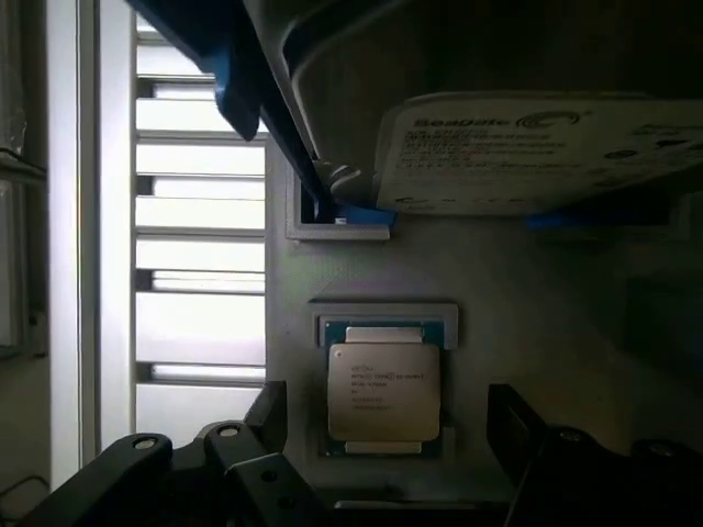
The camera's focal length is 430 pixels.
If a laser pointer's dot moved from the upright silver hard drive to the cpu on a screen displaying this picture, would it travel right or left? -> left
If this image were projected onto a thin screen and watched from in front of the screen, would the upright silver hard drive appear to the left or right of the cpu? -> right
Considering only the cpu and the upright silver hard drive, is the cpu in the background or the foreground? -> the background
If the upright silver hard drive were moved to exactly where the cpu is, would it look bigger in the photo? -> no
